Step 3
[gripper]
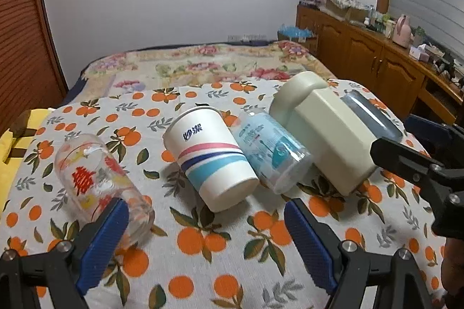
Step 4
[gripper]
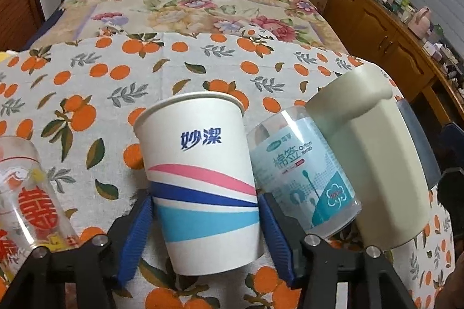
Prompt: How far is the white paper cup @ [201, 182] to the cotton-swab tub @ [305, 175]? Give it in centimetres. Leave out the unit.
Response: 5.8

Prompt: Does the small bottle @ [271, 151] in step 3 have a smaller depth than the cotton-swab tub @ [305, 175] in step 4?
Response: no

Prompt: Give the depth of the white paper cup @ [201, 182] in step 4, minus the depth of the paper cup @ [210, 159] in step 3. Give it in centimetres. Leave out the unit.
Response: -8.8

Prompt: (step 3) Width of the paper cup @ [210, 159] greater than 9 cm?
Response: no

